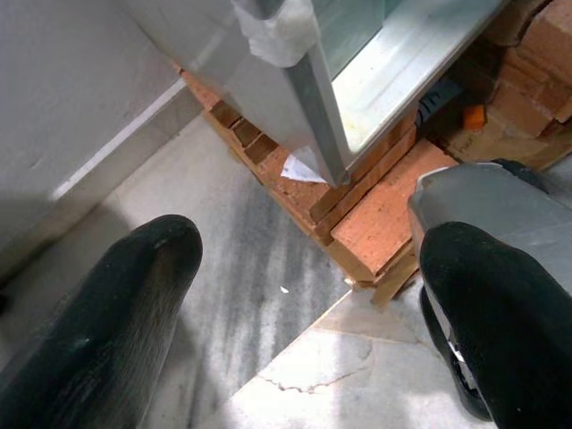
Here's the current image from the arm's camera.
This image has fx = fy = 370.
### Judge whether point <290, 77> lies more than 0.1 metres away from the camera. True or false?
True

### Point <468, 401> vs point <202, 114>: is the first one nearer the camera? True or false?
True

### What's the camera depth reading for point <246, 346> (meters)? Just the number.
0.65

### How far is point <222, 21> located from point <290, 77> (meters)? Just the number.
0.05

